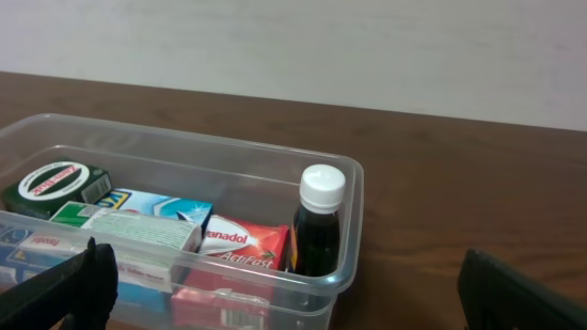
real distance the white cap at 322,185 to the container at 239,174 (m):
0.121
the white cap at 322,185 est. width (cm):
2.9
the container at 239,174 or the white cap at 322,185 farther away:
container
